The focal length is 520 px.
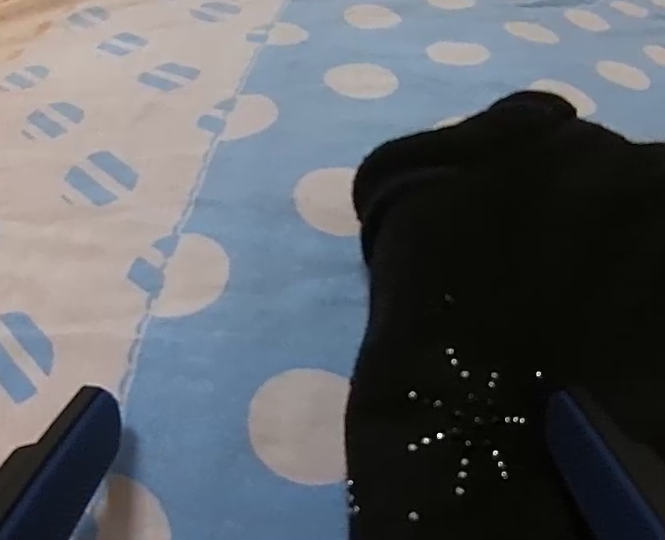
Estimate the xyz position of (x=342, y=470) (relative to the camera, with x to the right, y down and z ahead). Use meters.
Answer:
(0.002, 0.048, 0.117)

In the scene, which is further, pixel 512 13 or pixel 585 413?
pixel 512 13

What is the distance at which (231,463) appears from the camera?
0.12m

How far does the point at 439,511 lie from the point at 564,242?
0.264 ft

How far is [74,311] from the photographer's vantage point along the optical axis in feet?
0.46

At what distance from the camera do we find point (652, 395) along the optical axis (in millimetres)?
111

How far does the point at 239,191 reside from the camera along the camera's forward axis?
0.17m

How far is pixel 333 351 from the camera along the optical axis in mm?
137

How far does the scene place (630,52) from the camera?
253mm

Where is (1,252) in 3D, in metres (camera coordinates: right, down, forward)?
(-0.114, -0.005, 0.151)

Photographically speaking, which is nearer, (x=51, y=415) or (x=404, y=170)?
(x=51, y=415)

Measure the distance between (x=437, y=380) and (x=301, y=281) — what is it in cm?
5.1

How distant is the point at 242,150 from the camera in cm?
18.6

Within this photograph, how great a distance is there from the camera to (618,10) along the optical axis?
294mm

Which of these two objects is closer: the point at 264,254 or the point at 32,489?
the point at 32,489

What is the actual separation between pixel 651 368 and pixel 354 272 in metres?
0.09

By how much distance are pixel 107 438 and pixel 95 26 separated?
27.0 centimetres

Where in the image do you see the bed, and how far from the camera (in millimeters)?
[94, 94], 219 millimeters
